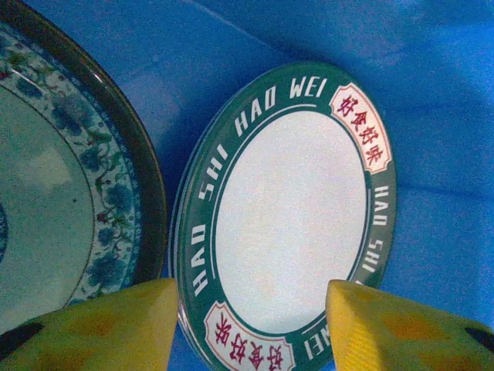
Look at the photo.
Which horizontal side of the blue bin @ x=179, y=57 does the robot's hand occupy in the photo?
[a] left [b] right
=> b
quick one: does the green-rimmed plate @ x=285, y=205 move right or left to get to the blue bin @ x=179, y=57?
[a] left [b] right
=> a
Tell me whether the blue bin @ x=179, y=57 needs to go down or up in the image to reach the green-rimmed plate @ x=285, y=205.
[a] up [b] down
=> b
